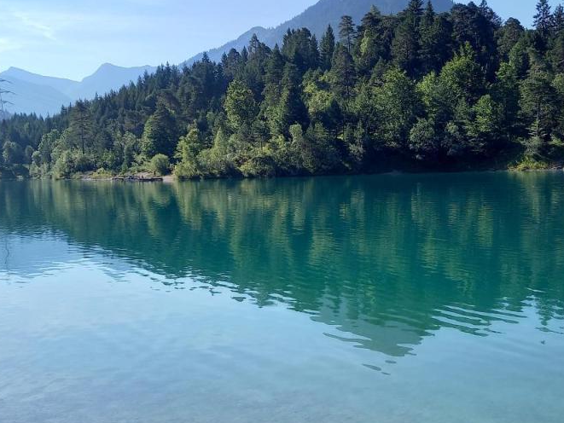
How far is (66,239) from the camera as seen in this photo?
56.3m

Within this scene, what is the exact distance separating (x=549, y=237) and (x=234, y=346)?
3085 centimetres

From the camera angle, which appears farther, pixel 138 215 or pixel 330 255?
pixel 138 215

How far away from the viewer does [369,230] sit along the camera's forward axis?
53443mm

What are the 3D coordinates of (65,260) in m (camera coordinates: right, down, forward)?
(-15.35, 3.49, 44.59)

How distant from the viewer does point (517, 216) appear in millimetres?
59537

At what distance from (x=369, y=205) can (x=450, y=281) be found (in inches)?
1701

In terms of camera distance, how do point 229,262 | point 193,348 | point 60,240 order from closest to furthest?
point 193,348 < point 229,262 < point 60,240

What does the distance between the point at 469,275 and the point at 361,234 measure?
17.1 meters

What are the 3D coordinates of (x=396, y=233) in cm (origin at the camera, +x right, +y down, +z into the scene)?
(892, 175, 5137)

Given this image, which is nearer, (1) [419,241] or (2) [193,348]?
(2) [193,348]

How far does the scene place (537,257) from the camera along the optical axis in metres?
38.9

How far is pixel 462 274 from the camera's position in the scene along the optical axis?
34.7 metres

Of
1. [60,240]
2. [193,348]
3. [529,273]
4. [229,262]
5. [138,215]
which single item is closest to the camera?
[193,348]

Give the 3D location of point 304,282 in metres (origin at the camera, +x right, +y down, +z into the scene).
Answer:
(1.12, 3.77, 33.99)

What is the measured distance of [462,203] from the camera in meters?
73.6

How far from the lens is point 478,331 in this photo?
2431 centimetres

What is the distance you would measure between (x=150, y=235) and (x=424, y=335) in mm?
36777

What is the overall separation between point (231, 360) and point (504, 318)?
11387mm

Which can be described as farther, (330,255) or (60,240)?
(60,240)

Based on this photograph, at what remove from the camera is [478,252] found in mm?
40984

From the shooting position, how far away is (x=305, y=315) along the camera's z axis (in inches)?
1074

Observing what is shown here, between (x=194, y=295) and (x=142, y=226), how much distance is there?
111ft
